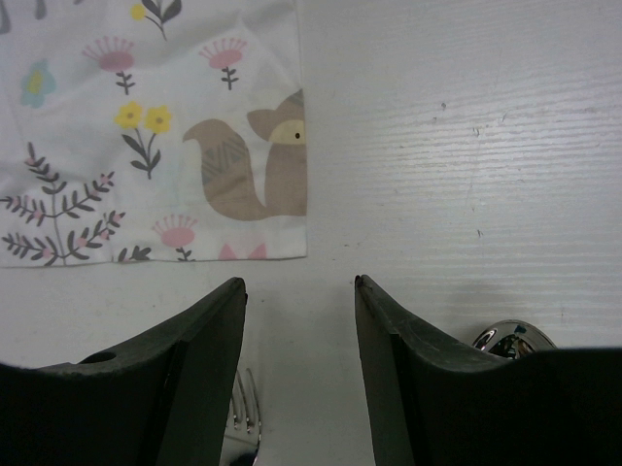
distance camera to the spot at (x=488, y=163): 15.9 cm
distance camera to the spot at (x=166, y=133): 19.7 cm
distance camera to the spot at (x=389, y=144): 16.9 cm
